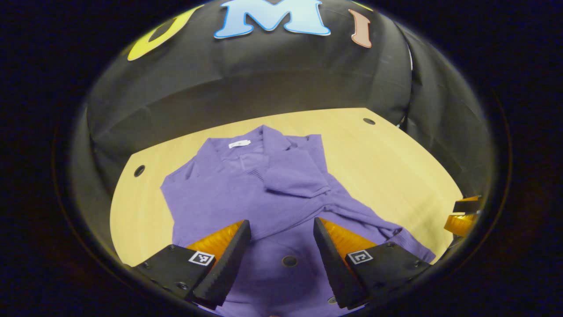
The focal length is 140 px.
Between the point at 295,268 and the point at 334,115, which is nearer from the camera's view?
the point at 295,268

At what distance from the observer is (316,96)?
452 mm

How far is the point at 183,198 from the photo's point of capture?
207 mm

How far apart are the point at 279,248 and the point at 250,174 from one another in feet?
0.50

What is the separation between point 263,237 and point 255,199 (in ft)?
0.23

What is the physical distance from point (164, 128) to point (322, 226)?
0.63 meters

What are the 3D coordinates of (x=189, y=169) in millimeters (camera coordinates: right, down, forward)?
(-203, 16, 267)

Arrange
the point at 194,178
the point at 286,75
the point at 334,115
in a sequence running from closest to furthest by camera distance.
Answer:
the point at 194,178 < the point at 286,75 < the point at 334,115

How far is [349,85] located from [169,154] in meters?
0.70

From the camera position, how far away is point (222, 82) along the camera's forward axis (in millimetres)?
362

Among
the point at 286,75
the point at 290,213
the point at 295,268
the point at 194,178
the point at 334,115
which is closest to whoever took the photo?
the point at 295,268

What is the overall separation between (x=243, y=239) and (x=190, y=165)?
9.84 inches

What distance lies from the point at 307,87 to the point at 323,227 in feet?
1.56

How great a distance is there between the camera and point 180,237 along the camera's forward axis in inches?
6.02

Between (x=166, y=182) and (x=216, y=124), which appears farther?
(x=216, y=124)

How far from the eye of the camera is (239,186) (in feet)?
0.75

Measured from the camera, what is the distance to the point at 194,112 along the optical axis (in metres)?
0.41

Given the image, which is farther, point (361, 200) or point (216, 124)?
point (216, 124)

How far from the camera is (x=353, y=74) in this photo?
0.38 metres

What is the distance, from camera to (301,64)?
13.15 inches

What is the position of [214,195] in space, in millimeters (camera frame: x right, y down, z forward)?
(-112, 62, 215)

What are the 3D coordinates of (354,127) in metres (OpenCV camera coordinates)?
(0.247, -0.137, 0.412)

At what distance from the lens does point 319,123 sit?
42.1 cm
